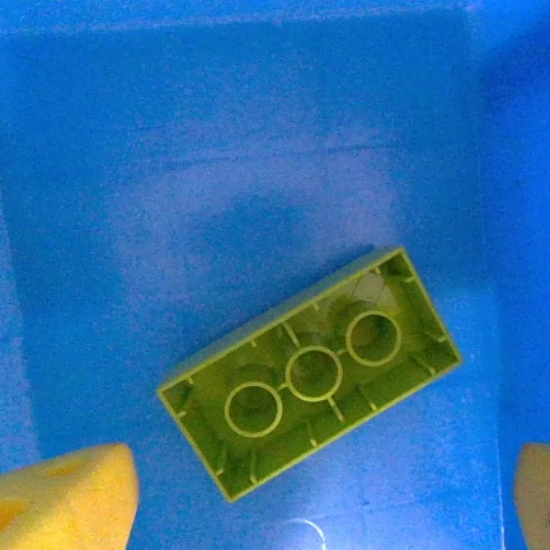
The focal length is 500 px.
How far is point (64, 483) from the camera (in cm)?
7.4
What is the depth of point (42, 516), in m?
0.07
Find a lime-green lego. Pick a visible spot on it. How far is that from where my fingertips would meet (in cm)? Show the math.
Where the fingertips would meet: pixel (324, 471), depth ≈ 9.3 cm
Lime-green lego: pixel (269, 394), depth ≈ 11.8 cm
Ahead = object depth - fingertip depth = 11.8 - 9.3 = 2.5 cm
Right of the fingertips ≈ -1.3 cm
Down from the fingertips ≈ -0.9 cm
Total distance = √(ahead² + right² + down²) = √(2.5² + (-1.3)² + (-0.9)²) = 3.0 cm
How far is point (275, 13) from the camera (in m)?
0.12
